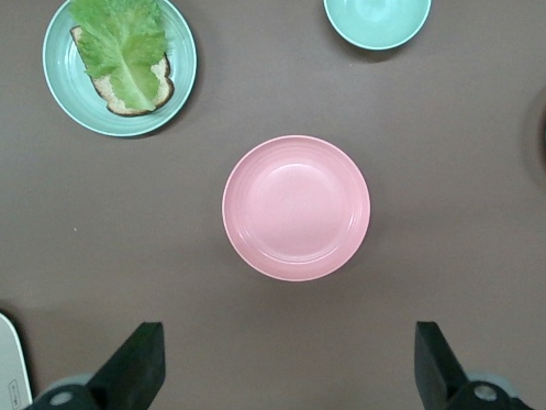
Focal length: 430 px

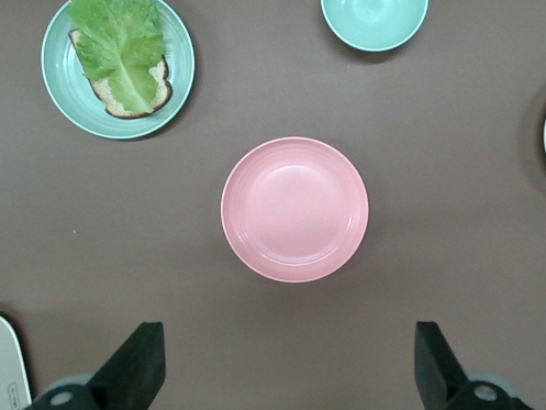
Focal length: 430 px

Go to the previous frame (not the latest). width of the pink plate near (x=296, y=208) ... 19.6 cm.
